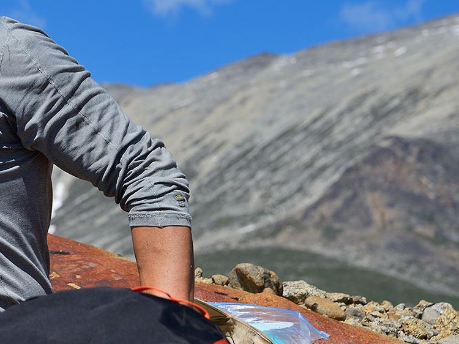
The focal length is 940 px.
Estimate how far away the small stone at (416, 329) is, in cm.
572.7
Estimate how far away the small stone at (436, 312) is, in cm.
620.7
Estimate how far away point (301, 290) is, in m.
6.19
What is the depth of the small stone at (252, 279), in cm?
606.6
